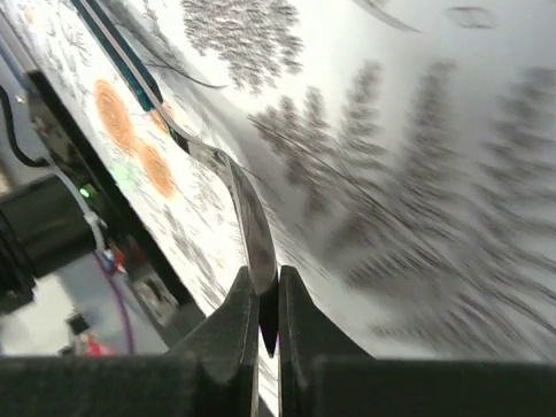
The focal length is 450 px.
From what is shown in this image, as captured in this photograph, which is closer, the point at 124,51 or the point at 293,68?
the point at 293,68

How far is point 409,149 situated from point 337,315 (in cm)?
7.6

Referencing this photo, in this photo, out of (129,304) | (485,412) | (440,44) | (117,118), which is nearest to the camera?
(485,412)

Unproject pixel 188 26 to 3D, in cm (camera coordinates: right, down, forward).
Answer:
(-3.0, -6.1, 15.2)

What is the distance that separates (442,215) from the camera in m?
0.109

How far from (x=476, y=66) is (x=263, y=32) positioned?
0.062 m

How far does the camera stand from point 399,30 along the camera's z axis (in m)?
0.097

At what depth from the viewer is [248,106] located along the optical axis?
0.147 metres

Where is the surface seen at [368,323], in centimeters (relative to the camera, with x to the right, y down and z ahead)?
(3.0, 3.8, 15.0)

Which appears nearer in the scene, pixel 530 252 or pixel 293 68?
pixel 530 252

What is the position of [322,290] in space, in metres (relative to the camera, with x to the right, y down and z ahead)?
(0.016, 0.029, 0.162)

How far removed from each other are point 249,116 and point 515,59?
8.5 centimetres

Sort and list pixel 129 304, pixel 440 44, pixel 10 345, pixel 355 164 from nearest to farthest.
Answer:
pixel 440 44 < pixel 355 164 < pixel 129 304 < pixel 10 345

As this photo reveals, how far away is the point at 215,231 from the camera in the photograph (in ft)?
0.676

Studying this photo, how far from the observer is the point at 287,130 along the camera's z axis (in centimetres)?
13.8

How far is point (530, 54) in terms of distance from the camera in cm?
8.0

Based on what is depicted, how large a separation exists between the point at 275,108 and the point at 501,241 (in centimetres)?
7.4

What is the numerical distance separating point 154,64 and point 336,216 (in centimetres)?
9.9

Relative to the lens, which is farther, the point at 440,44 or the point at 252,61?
the point at 252,61

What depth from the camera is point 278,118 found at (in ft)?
0.456

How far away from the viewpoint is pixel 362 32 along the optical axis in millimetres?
104

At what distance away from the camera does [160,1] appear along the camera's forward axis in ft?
0.519

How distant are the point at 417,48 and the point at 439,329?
0.076 m
